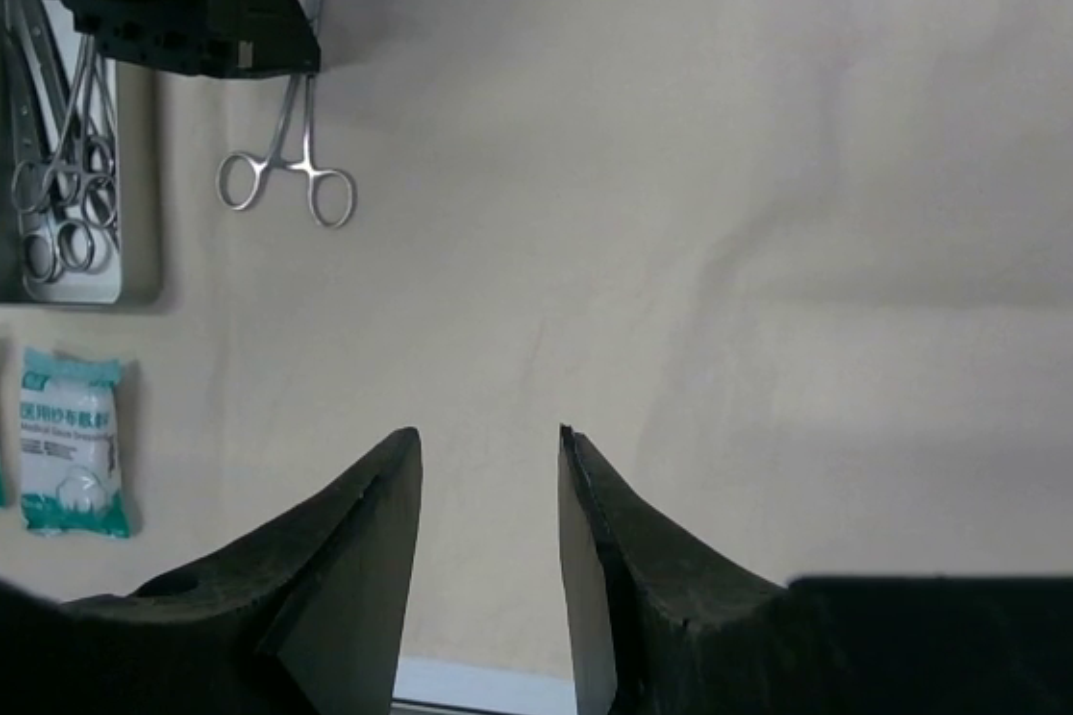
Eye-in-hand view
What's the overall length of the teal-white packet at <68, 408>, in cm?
approx. 9.3 cm

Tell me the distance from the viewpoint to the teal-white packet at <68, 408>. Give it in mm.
approx. 390 mm

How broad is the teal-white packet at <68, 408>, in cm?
approx. 5.2 cm

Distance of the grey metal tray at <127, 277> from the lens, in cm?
approx. 37.8 cm

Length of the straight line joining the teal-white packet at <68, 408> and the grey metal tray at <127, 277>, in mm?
approx. 77 mm

